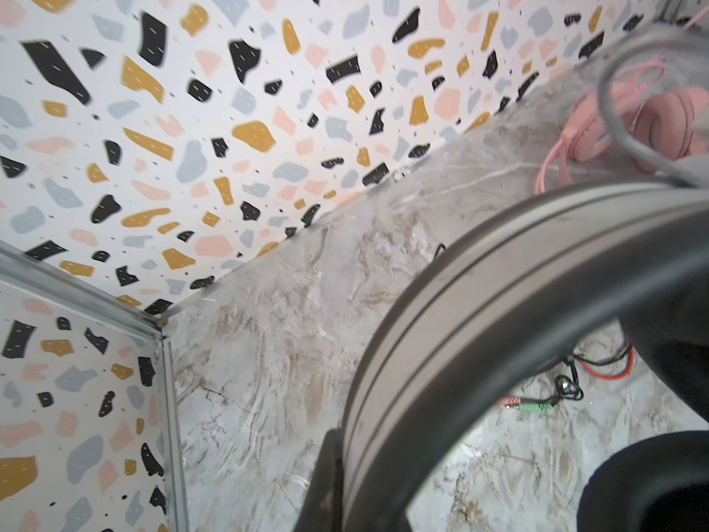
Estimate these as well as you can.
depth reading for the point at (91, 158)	388 mm
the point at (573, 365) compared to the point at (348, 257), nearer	the point at (573, 365)
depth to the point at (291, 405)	425 mm
